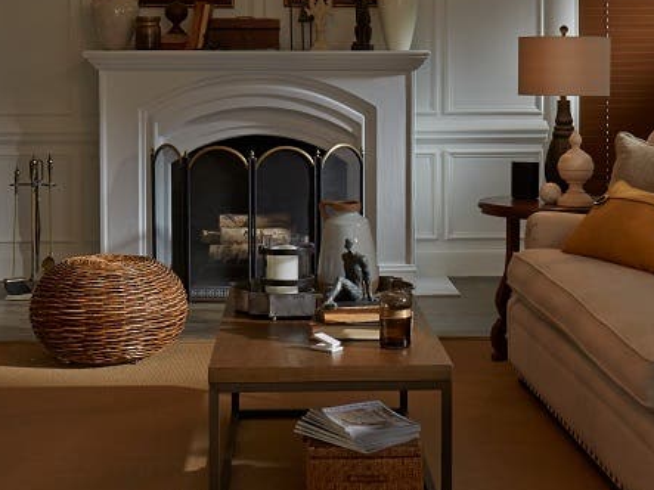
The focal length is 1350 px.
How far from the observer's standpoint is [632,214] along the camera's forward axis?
4.30 meters

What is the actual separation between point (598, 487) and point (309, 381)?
972mm

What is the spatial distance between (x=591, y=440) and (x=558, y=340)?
448 mm

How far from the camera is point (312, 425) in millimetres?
3290

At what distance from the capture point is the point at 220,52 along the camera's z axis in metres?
6.68

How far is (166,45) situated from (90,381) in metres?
2.45

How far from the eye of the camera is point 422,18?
7.05 meters

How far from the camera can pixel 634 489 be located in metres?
3.26

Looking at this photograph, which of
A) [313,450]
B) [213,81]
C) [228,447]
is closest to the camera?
[313,450]

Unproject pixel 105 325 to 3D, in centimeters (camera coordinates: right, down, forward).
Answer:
(-81, 29, 498)

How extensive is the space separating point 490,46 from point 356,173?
39.9 inches

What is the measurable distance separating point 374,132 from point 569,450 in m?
3.09

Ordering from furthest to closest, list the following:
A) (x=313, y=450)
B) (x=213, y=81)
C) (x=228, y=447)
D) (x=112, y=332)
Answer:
(x=213, y=81), (x=112, y=332), (x=228, y=447), (x=313, y=450)

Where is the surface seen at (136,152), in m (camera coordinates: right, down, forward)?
(-0.95, -0.46, 6.76)

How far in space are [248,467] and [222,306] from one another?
2980mm

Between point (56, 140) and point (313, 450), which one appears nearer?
point (313, 450)

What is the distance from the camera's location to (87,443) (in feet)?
13.3

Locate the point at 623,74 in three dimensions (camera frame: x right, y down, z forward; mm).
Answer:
(1596, -917, 7175)

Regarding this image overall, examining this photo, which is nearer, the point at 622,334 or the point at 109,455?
the point at 622,334

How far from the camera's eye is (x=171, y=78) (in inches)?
265

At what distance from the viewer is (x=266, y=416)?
418cm

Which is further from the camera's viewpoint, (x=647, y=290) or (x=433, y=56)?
(x=433, y=56)

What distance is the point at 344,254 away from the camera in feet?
12.2
